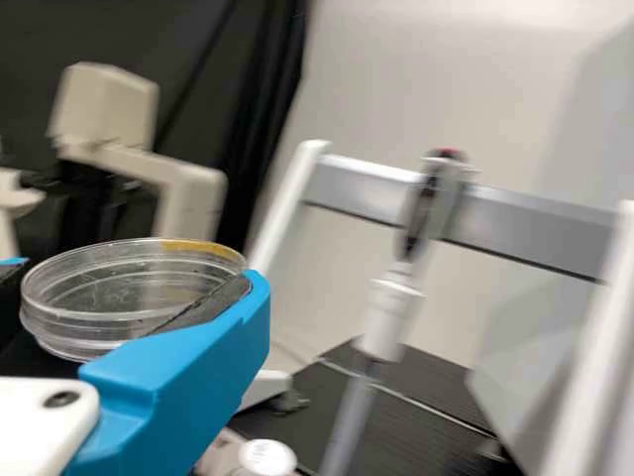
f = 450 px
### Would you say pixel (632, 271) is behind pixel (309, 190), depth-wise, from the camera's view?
No.

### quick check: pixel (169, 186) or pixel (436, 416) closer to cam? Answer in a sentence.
Measured from the camera, the closer of pixel (169, 186) and pixel (436, 416) is pixel (169, 186).

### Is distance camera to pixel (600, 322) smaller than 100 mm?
No.

